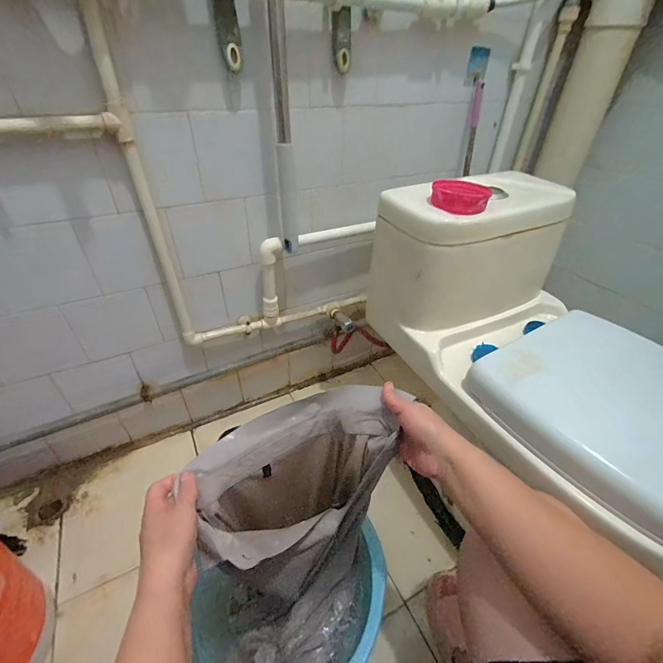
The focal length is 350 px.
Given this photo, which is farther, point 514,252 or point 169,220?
point 514,252

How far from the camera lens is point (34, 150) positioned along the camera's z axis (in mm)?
516

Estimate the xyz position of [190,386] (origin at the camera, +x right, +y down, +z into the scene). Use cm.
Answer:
(-37.0, 14.5, 90.8)

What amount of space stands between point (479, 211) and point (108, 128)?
587mm

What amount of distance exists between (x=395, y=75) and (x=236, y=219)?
1.473 feet

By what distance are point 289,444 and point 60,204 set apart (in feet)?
1.788

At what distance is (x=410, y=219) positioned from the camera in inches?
23.18

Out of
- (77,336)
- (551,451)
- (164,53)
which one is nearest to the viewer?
(551,451)

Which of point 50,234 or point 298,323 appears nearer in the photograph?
point 50,234

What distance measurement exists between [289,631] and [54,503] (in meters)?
0.626

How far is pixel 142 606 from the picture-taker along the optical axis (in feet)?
0.910

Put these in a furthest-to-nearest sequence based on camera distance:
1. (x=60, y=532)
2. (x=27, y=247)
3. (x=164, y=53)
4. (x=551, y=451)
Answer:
(x=60, y=532)
(x=27, y=247)
(x=164, y=53)
(x=551, y=451)

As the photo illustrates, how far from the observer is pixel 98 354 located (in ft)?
2.427

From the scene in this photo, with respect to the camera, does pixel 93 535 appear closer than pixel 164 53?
No

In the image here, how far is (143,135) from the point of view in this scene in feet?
1.833

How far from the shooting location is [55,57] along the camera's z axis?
0.470 meters

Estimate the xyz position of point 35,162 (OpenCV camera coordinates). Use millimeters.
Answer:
(-449, -257, 525)

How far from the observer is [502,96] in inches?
34.46

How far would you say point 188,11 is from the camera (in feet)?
1.655

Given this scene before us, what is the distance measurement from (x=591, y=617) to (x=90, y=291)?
841 mm

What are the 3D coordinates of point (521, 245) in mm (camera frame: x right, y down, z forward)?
(399, -180, 726)

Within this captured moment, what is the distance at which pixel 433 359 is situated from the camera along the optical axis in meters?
0.622

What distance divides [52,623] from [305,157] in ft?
3.337
